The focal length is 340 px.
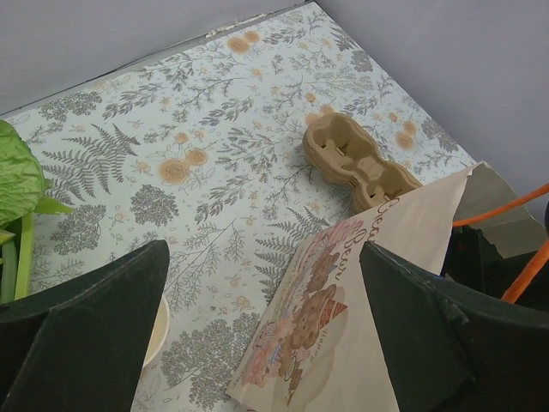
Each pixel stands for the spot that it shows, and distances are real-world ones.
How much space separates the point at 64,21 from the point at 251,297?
1.388 ft

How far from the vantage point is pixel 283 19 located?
0.679m

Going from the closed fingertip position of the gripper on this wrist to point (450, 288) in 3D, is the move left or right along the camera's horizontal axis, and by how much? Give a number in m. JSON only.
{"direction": "right", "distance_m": 0.051}

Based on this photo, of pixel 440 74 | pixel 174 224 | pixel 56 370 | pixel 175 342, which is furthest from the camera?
pixel 440 74

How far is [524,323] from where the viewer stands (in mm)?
61

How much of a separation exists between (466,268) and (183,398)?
1.027 feet

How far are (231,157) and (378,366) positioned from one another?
0.382 meters

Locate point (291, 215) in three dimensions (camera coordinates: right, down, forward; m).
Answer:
(0.035, 0.010, 0.498)

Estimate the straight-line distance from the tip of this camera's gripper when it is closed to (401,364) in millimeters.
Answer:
69

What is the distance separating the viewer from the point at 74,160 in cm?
43.8

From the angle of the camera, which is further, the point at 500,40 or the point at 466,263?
the point at 500,40

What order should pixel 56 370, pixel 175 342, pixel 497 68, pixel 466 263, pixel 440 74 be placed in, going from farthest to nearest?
pixel 440 74 > pixel 497 68 > pixel 175 342 > pixel 466 263 > pixel 56 370

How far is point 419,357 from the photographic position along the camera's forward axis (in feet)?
0.306

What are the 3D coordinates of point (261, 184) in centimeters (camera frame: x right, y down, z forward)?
(-1.0, -3.6, 50.4)

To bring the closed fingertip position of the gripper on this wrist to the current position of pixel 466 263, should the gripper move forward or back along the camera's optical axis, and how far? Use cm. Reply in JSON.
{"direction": "forward", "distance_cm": 9.4}

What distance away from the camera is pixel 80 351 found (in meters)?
0.081

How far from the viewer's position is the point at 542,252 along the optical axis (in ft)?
0.673

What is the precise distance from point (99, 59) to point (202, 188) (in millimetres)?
254

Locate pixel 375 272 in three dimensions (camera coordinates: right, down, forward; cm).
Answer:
(4.2, 2.5, 13.1)

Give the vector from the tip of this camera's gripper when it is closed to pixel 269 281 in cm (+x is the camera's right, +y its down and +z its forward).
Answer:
(0.4, 7.8, 29.8)

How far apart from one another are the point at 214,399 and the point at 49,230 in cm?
27.5

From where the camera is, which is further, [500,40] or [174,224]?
[500,40]

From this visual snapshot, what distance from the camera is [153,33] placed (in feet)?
1.749

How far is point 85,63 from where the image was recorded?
48.6 cm

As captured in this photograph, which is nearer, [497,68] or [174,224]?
[174,224]

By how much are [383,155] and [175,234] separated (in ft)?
1.276

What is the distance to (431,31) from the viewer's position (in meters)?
0.641
